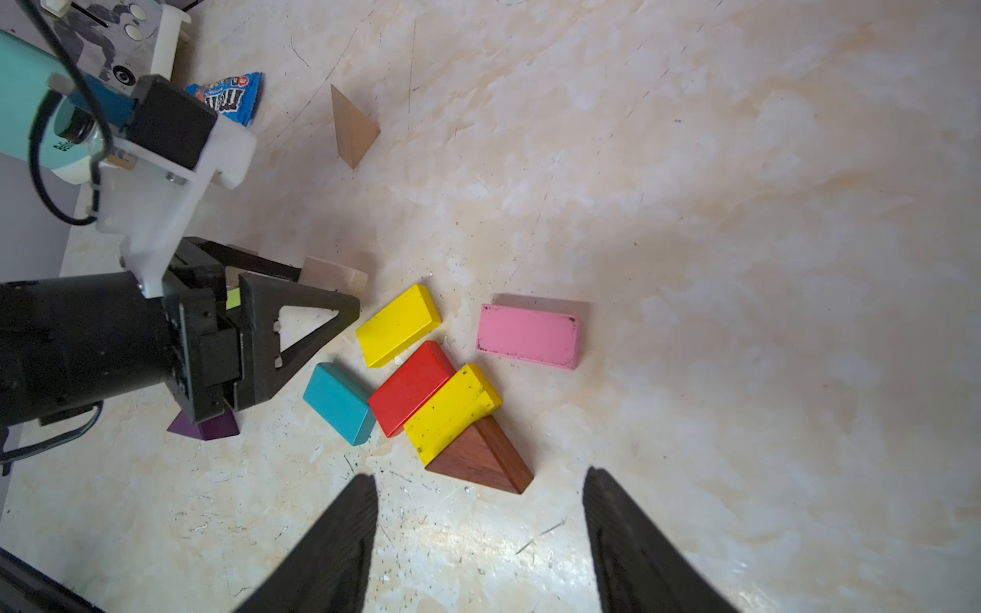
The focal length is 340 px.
the teal wooden block near (335, 397) est. width: 1.3in
farther one between the brown triangle near (482, 458) and the teal wooden block near (335, 397): The teal wooden block
physical length of the pink block near (526, 335): 2.5in
the teal wooden block near (335, 397) maximum length: 2.5in
the red block near (427, 369) est. width: 1.1in
object width the pink block near (526, 335): 1.1in
the red block near (427, 369) measured length: 2.6in
